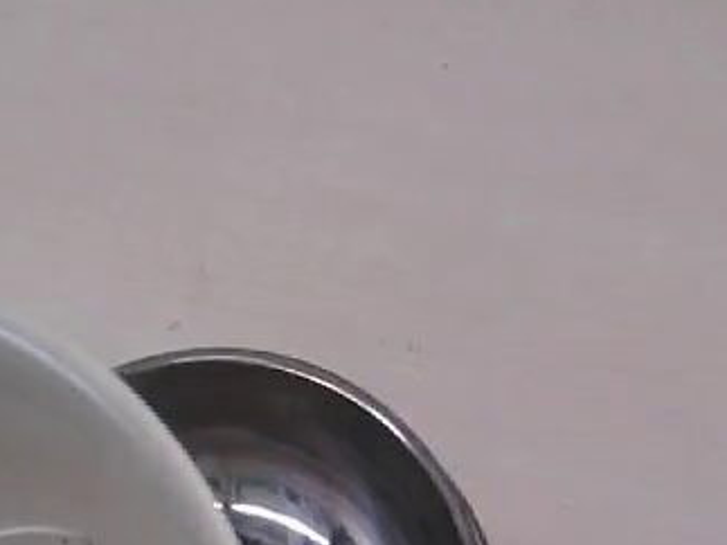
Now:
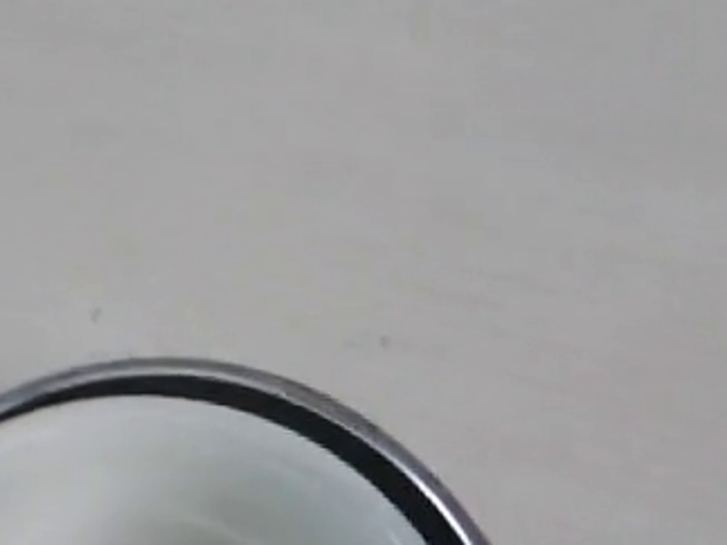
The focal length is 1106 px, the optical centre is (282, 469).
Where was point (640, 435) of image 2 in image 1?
[600, 419]
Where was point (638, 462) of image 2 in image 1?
[598, 440]
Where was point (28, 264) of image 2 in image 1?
[107, 284]
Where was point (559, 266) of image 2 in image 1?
[538, 284]
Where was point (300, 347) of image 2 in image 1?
[330, 350]
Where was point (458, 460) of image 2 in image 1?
[456, 440]
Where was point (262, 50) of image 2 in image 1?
[299, 107]
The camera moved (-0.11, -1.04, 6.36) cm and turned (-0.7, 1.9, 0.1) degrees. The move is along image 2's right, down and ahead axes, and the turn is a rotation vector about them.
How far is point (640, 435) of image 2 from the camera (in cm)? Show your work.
In image 1: (600, 419)
Lens distortion: small
With the camera's turn undone = (600, 419) rotated by (0.7, -1.9, -0.1) degrees = (561, 405)
Shift in x = 561 − 640 = -79 px
Pixels from centre = 561 − 282 = 279 px
Depth = (focal length × move right − pixels from centre × move ahead) / shift = (1106 × (-0.11) − 279 × 6.36) / (-79) = (-121.66 − 1774.44) / (-79) = -1896.1 / (-79) = 24.0 cm
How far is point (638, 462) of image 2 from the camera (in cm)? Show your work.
In image 1: (598, 440)
Lens distortion: small
With the camera's turn undone = (598, 440) rotated by (0.7, -1.9, -0.1) degrees = (559, 426)
Shift in x = 559 − 638 = -79 px
Pixels from centre = 559 − 282 = 277 px
Depth = (focal length × move right − pixels from centre × move ahead) / shift = (1106 × (-0.11) − 277 × 6.36) / (-79) = (-121.66 − 1761.72) / (-79) = -1883.38 / (-79) = 23.8 cm
